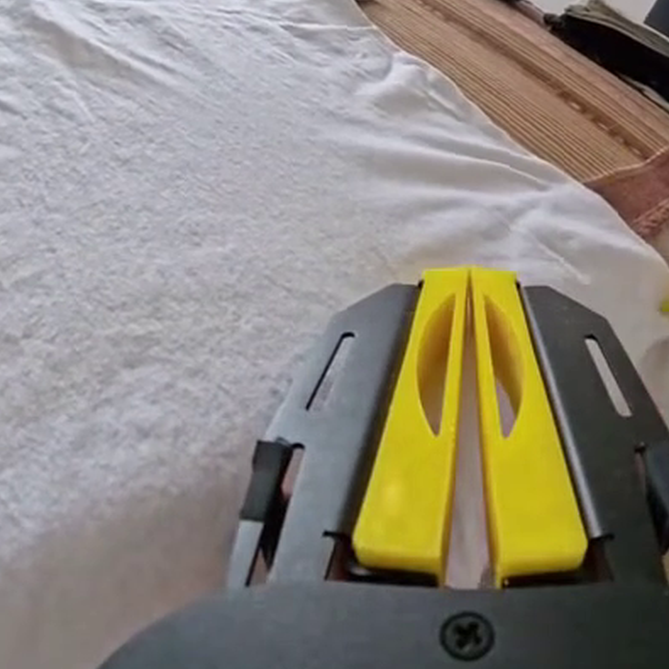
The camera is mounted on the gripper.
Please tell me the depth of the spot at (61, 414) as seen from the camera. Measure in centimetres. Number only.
16
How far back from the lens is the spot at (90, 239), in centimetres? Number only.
21
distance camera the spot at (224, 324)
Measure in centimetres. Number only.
20
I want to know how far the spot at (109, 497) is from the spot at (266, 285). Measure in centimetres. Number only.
11
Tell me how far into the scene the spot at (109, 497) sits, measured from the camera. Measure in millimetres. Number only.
151
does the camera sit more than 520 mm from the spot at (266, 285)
no
